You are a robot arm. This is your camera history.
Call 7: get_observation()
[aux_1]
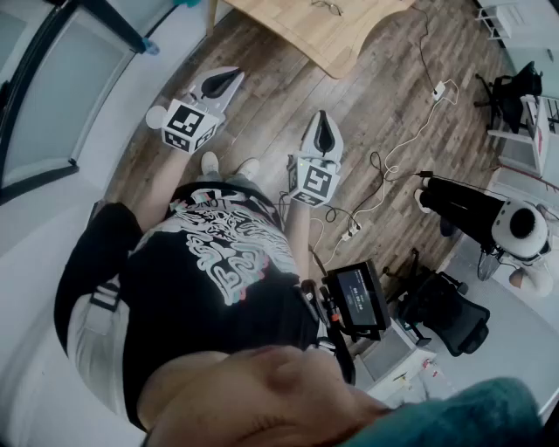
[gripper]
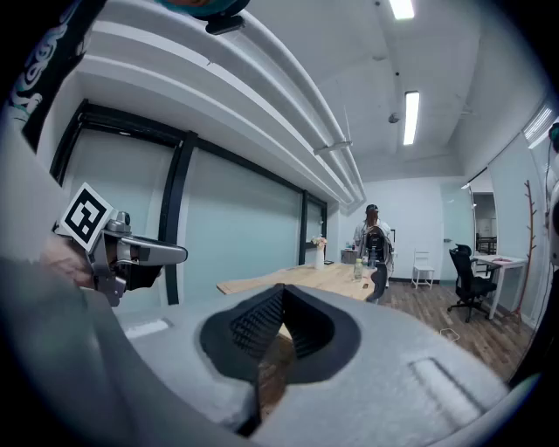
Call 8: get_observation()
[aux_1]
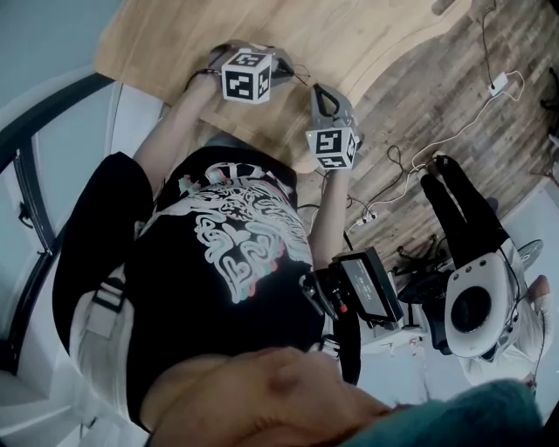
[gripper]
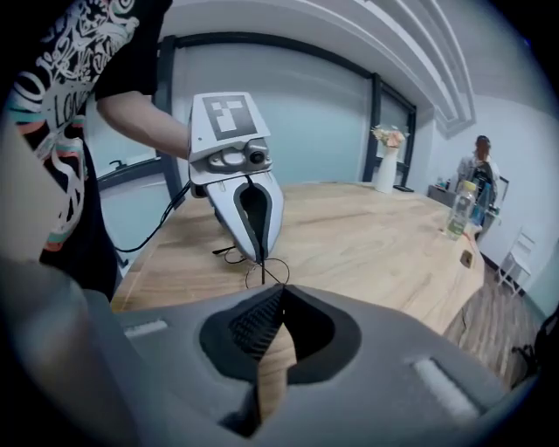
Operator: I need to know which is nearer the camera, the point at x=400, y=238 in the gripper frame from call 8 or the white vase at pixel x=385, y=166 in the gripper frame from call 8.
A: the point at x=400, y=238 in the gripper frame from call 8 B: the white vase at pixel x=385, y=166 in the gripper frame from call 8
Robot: A
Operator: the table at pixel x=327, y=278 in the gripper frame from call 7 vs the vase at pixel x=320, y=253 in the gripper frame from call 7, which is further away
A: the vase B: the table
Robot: A
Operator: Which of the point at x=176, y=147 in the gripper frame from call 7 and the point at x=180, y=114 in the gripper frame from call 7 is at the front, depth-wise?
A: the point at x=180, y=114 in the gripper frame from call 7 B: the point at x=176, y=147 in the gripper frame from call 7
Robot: A
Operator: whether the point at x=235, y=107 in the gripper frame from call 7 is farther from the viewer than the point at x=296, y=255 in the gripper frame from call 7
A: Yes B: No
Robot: B
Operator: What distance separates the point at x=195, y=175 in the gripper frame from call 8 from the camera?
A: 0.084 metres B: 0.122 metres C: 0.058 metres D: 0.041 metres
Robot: B
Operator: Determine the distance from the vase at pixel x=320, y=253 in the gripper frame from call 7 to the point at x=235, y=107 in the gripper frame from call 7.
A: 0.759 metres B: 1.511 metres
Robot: B
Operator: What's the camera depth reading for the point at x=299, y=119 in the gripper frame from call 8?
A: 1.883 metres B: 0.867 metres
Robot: B
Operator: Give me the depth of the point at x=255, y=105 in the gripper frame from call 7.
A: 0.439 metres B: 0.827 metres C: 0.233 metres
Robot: B
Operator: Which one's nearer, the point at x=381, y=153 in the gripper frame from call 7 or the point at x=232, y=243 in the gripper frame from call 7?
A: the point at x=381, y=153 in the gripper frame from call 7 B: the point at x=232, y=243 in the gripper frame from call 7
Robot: B
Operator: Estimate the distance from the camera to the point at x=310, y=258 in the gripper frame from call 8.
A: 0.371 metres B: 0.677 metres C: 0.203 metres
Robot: C
